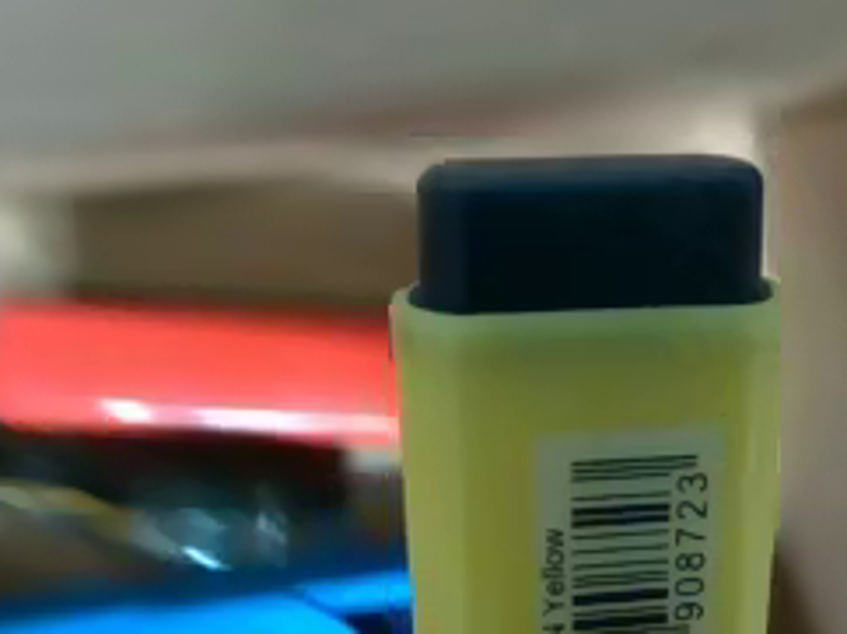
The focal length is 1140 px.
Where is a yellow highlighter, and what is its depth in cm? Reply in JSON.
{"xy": [582, 324], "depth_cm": 6.9}
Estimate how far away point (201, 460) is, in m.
0.187
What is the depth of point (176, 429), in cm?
18.4
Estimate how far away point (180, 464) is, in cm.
18.6
